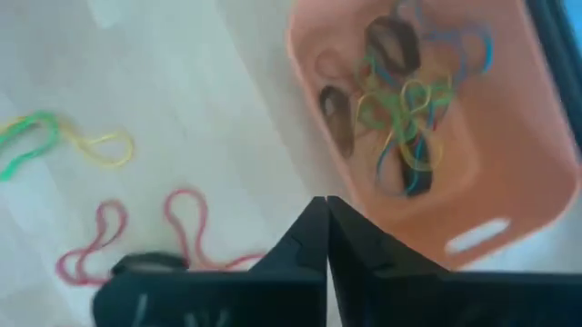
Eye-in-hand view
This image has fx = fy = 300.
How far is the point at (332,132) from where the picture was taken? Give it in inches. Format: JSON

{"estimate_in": 10.1}

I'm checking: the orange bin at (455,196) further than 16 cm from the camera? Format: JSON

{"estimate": true}

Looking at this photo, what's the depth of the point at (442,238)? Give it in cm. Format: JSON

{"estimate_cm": 22.5}

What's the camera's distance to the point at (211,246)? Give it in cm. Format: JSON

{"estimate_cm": 25.9}

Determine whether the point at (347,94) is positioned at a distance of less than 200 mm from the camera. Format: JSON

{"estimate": false}

